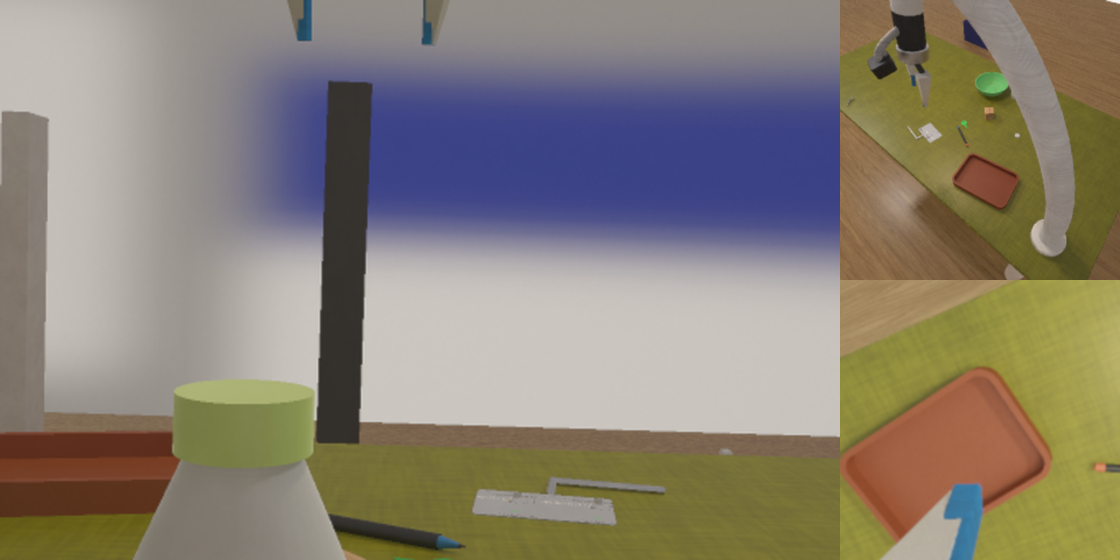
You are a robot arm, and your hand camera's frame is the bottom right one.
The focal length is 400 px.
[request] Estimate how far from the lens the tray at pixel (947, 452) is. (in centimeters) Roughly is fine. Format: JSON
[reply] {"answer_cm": 42}
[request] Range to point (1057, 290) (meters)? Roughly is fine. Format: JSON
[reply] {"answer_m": 0.36}
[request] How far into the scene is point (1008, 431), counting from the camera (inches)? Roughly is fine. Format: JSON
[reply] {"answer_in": 16}
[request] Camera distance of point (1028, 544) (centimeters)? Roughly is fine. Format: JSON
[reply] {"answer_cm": 44}
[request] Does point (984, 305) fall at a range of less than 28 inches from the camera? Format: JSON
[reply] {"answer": true}
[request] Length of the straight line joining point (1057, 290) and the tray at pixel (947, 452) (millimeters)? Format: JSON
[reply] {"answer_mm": 195}
